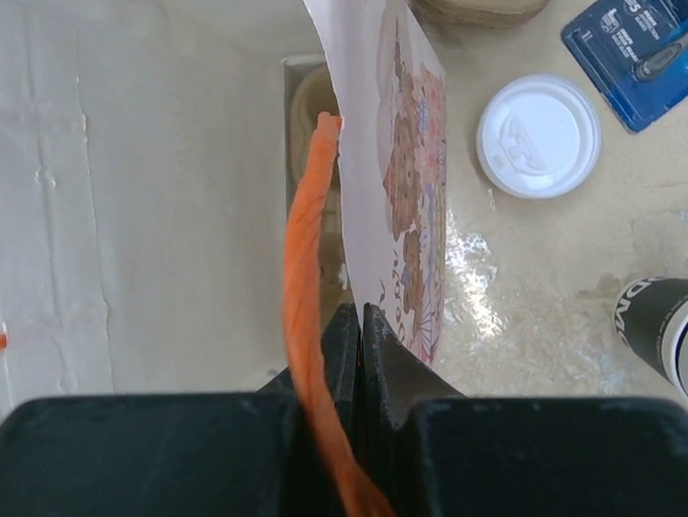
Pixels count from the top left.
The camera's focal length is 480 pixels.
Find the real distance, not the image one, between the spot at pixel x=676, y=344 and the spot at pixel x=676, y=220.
~14.5 cm

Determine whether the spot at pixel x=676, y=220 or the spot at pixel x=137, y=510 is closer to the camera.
the spot at pixel x=137, y=510

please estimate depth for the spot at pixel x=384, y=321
~12.6 cm

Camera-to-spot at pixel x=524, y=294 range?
~39.7 cm

